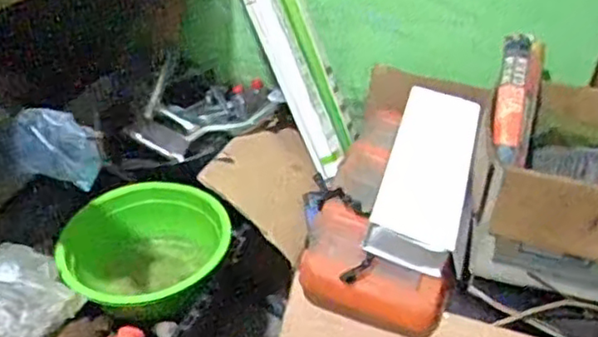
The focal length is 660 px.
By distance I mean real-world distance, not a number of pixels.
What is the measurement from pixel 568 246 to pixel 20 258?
66.9 centimetres

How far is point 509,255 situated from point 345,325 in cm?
24.0

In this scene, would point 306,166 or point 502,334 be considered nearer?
point 502,334

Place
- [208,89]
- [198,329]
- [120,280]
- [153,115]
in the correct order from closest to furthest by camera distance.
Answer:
[198,329]
[120,280]
[153,115]
[208,89]

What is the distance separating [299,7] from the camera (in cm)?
107.1

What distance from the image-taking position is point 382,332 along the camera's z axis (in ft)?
2.861

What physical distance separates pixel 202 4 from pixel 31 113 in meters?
0.514

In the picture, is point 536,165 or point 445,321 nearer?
point 445,321

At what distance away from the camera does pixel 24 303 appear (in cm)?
73.0

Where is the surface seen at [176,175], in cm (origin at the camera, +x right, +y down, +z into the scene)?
(-17.8, 1.0, 95.4)

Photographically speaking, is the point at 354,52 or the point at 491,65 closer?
the point at 491,65

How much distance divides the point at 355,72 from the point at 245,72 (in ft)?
0.657

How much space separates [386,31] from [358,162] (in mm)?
245

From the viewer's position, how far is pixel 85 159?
745mm

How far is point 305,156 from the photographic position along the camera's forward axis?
3.573 ft

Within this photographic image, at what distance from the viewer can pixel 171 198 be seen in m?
0.929

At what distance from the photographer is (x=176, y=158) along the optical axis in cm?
97.4

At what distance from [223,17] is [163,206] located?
41.4 cm

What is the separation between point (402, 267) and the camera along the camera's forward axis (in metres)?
0.873

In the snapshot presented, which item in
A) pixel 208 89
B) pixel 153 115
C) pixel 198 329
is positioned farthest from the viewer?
pixel 208 89

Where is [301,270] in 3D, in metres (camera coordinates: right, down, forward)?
(0.004, 0.138, 0.886)

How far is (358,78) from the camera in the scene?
1.178 metres

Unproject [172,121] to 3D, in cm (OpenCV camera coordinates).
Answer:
(-19.6, -7.2, 102.2)
